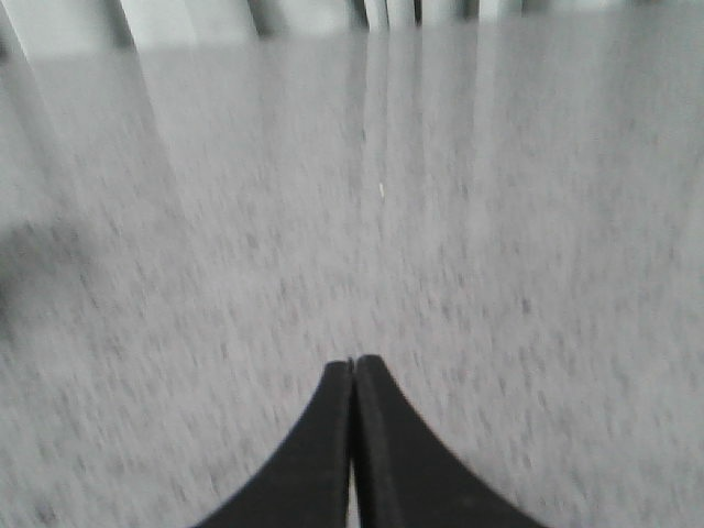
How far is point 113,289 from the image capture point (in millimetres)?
236

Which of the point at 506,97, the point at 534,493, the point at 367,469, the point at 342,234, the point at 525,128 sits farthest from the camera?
the point at 506,97

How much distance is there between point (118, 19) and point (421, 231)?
1.620ft

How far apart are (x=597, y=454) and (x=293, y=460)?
11.2 cm

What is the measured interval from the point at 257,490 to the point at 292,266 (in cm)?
17.2

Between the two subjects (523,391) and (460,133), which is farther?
(460,133)

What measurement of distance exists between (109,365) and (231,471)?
0.231ft

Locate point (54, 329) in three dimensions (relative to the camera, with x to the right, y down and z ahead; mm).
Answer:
(-121, 31, 218)

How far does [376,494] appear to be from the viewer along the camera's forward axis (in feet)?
0.222

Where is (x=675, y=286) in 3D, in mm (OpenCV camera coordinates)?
(122, 13, 207)

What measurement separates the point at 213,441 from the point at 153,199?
0.174 meters

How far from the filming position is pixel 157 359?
0.199 metres

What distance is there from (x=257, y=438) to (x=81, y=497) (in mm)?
51

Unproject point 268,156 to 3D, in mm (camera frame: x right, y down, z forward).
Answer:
(-54, -60, 336)

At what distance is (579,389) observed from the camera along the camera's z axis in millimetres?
171

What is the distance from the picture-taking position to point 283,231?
26.3cm

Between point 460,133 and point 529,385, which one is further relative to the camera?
point 460,133

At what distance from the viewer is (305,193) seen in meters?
0.293

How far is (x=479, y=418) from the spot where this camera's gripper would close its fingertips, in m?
0.064

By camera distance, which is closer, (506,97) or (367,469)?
(367,469)

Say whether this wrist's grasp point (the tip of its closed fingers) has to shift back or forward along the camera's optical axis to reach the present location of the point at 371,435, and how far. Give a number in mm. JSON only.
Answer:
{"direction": "back", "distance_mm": 34}

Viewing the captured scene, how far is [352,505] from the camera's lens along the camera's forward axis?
0.450 ft

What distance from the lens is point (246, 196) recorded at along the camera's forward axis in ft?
0.969

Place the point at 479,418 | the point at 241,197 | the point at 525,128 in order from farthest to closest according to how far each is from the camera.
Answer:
the point at 525,128 → the point at 241,197 → the point at 479,418

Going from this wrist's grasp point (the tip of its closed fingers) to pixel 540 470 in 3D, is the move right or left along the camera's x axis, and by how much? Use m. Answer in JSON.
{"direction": "right", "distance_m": 0.050}

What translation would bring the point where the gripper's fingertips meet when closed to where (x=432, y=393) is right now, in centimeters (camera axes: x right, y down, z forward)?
(2.4, 1.4, 5.8)

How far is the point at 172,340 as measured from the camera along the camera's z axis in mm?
206
